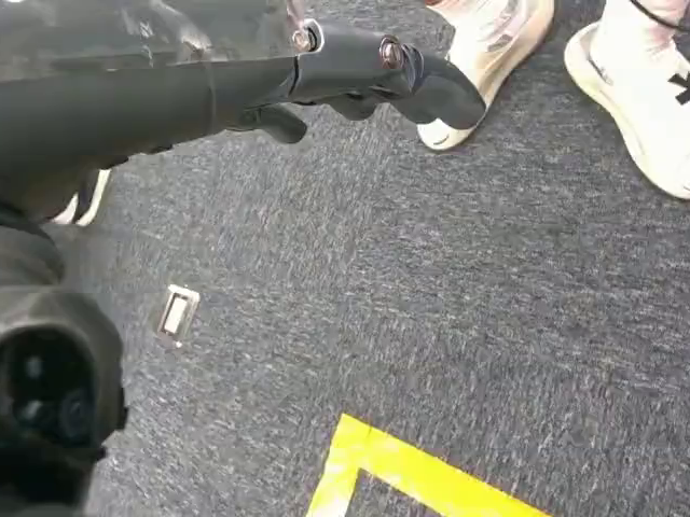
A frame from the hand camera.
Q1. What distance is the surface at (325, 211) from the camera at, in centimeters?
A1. 86 cm

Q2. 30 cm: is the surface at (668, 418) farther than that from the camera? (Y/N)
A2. Y

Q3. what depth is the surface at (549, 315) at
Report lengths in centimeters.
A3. 59 cm

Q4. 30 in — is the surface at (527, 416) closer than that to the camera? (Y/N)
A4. Y

